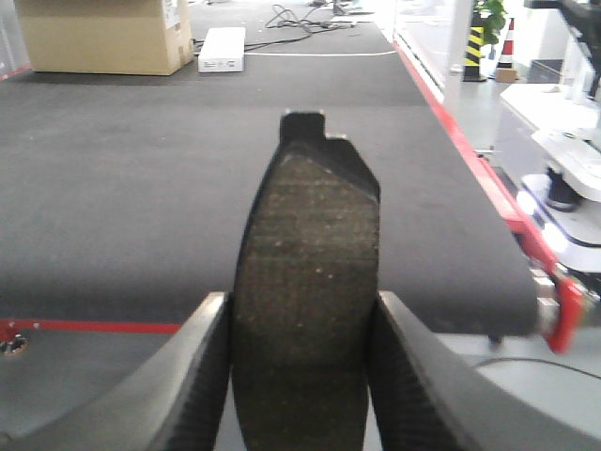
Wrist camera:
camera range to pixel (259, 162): 870 millimeters
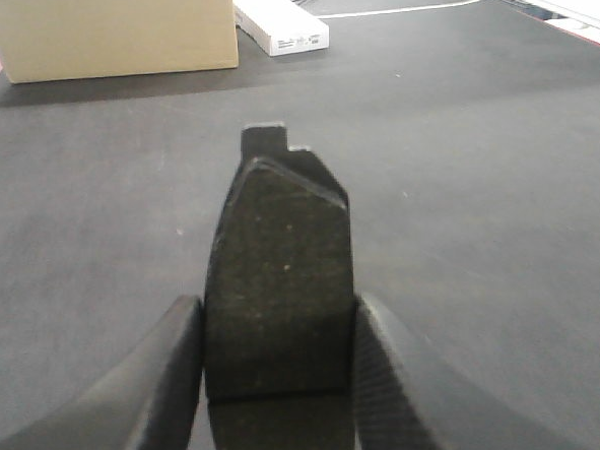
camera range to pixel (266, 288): 126 millimeters
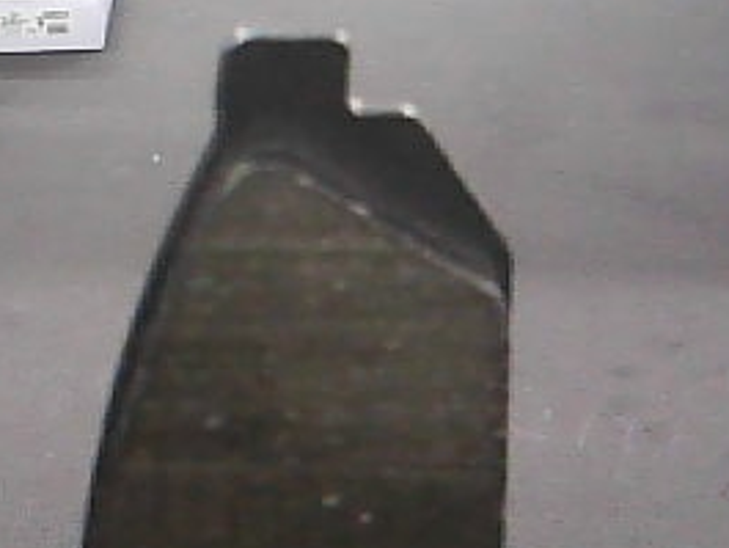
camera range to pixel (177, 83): 1010 millimeters
